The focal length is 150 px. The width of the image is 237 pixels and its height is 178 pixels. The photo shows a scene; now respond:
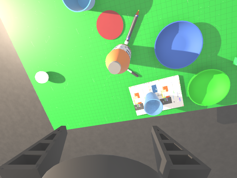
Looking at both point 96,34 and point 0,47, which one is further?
point 0,47

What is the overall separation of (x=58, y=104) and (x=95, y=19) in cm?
39.5

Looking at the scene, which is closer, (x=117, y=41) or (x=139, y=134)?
(x=117, y=41)

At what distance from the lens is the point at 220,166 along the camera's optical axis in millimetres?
1811

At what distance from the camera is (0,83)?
1.70m

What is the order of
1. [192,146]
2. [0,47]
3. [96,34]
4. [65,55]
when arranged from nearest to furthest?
[96,34] < [65,55] < [0,47] < [192,146]

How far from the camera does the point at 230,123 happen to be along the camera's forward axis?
5.188ft

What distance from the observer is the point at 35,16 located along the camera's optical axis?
0.54 meters

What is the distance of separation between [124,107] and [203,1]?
1.503ft

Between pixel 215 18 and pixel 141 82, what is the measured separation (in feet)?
1.05

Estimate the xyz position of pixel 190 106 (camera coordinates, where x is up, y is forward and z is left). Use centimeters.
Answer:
(-7.0, 61.2, -29.0)

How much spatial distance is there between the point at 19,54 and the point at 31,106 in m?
1.37

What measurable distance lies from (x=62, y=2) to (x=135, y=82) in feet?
1.25

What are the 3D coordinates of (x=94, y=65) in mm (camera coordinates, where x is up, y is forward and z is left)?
(91, 591, 95)

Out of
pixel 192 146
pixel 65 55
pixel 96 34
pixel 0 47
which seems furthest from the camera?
pixel 192 146

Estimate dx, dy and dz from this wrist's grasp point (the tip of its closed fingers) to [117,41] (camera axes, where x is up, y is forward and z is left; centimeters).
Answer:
(21.3, 39.5, -0.7)

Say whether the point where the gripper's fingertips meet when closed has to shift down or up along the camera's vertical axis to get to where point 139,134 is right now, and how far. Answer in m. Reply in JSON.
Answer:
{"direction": "down", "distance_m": 0.488}

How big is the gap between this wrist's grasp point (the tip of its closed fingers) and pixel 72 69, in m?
0.50

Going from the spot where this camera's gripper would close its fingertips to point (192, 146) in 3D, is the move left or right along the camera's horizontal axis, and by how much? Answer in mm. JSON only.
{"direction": "right", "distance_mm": 863}

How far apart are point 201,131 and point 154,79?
141.4 cm

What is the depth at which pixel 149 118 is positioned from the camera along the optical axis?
1665 millimetres

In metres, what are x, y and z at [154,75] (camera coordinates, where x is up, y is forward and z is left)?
(0.050, 0.580, -0.139)

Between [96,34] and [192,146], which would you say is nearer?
[96,34]

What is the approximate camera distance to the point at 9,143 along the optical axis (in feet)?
6.74

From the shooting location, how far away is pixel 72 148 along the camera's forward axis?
1.96 metres

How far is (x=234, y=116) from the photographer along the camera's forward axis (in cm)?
154.9

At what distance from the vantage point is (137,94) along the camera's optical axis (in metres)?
0.61
